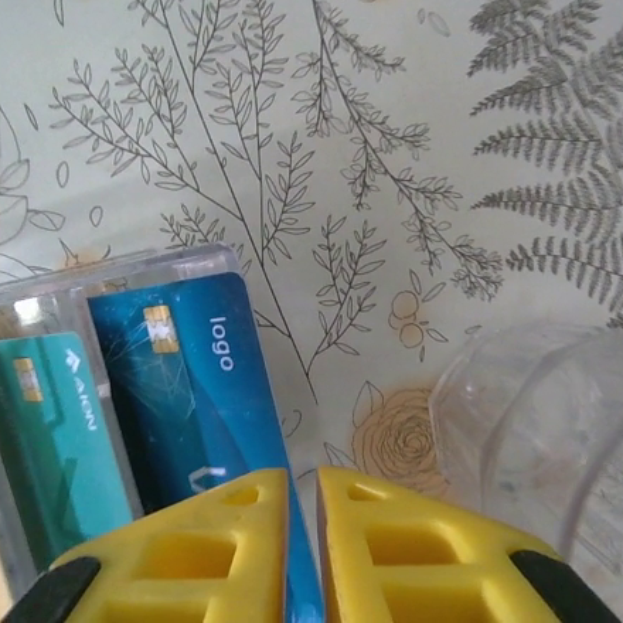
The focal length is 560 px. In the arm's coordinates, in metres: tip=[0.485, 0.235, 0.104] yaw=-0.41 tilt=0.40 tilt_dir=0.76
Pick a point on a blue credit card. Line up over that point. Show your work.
Blue credit card: pixel (194, 402)
Going straight down, the gripper lands at: (284, 444)
Offset right in the picture: about -0.018 m
Offset up in the picture: about 0.006 m
Picture right, in the arm's axes = (cos(yaw), sin(yaw)) = (cos(-0.41), sin(-0.41)) = (0.917, -0.399)
Picture up, in the arm's axes = (-sin(yaw), cos(yaw)) = (0.399, 0.917)
Move = offset right * picture right + offset up * picture up = -0.018 * (0.917, -0.399) + 0.006 * (0.399, 0.917) = (-0.014, 0.013) m
Target = tip + move = (0.485, 0.235) + (-0.014, 0.013) = (0.471, 0.248) m
Distance to move = sqrt((-0.014)^2 + 0.013^2) = 0.019 m
Lined up to begin with (within 0.02 m)? 0.019 < 0.02, so yes
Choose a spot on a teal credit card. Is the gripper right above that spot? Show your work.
Teal credit card: pixel (36, 381)
Going straight down, the gripper lands at: (284, 444)
Offset right in the picture: about -0.055 m
Offset up in the picture: about 0.010 m
Picture right, in the arm's axes = (cos(yaw), sin(yaw)) = (cos(-0.41), sin(-0.41)) = (0.917, -0.399)
Picture up, in the arm's axes = (-sin(yaw), cos(yaw)) = (0.399, 0.917)
Move = offset right * picture right + offset up * picture up = -0.055 * (0.917, -0.399) + 0.010 * (0.399, 0.917) = (-0.046, 0.031) m
Target = tip + move = (0.485, 0.235) + (-0.046, 0.031) = (0.439, 0.266) m
Distance to move = sqrt((-0.046)^2 + 0.031^2) = 0.055 m
Lined up (within 0.02 m)? 0.055 >= 0.02, so no
